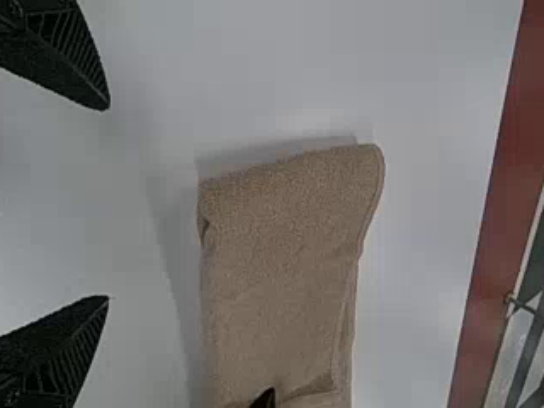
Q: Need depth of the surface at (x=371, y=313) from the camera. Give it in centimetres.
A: Estimated at 48.1cm.
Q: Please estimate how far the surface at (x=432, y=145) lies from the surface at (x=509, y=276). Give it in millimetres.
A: My estimate is 3156mm.
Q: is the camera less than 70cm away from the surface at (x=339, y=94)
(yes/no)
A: Yes.
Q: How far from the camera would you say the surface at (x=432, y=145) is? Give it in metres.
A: Approximately 0.422m.
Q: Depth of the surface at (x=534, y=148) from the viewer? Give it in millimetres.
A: Its depth is about 2451mm.
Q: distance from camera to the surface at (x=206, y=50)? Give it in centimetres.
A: Estimated at 24.4cm.
